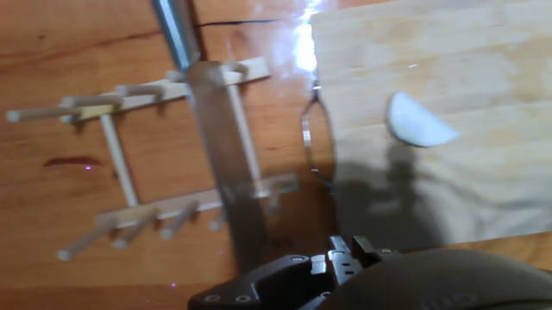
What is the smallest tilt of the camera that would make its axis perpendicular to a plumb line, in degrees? 82
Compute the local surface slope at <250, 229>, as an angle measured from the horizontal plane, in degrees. 82
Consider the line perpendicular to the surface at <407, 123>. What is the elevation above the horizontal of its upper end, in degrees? 72
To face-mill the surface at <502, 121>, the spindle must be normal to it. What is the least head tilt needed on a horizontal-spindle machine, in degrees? 89
